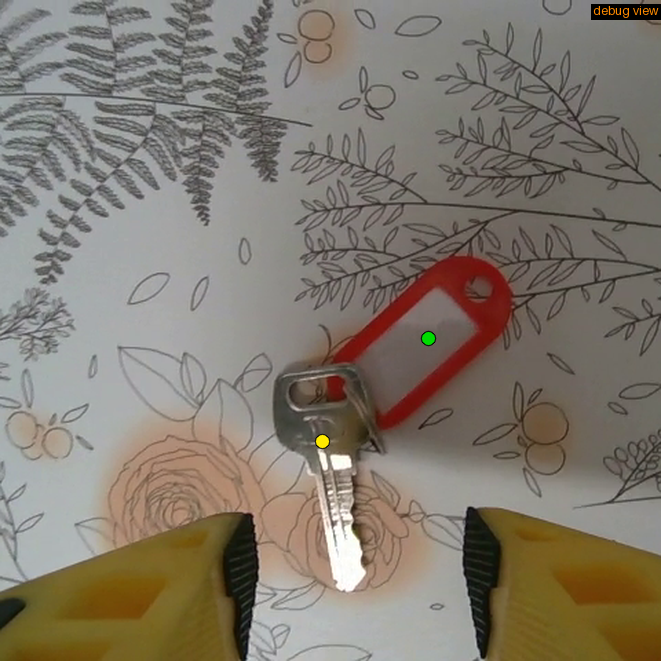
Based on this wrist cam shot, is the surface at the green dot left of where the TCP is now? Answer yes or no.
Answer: no
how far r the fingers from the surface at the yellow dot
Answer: 0.035 m
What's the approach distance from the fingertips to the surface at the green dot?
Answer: 0.043 m
